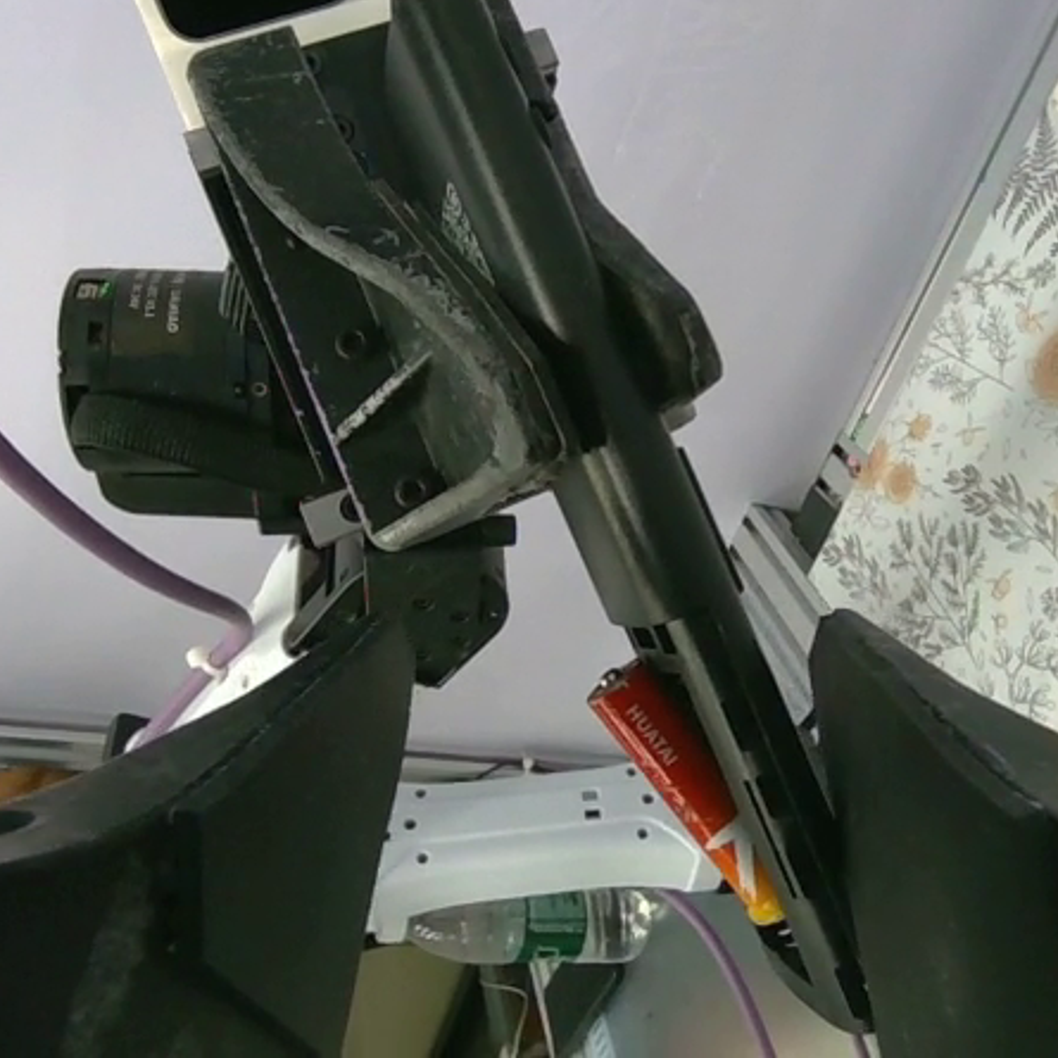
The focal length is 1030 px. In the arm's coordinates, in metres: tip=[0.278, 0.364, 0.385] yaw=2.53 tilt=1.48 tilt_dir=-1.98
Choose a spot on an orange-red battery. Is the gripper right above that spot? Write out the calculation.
Orange-red battery: pixel (652, 726)
Going straight down, the gripper lands at: (610, 625)
Offset right in the picture ≈ -0.001 m
Offset up in the picture ≈ -0.014 m
Picture right, in the arm's axes = (cos(yaw), sin(yaw)) = (cos(2.53), sin(2.53)) = (-0.819, 0.574)
Picture up, in the arm's axes = (-sin(yaw), cos(yaw)) = (-0.574, -0.819)
Move = offset right × picture right + offset up × picture up = -0.001 × (-0.819, 0.574) + (-0.014) × (-0.574, -0.819) = (0.009, 0.011) m
Goal = tip + move = (0.278, 0.364) + (0.009, 0.011) = (0.287, 0.375) m
Length of the move = √(0.009² + 0.011²) = 0.014 m
Lined up (within 0.02 m)? 0.014 < 0.02, so yes
